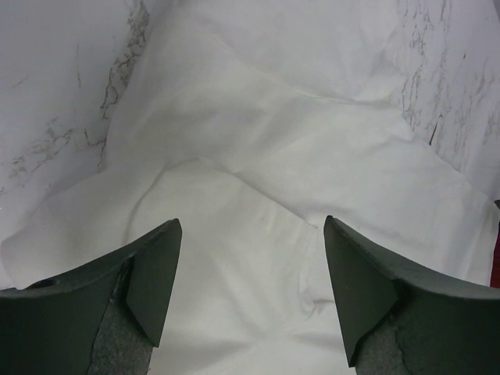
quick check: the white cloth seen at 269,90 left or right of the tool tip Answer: right
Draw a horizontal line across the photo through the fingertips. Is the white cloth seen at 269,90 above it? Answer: yes
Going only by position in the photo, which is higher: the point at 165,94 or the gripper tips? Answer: the point at 165,94
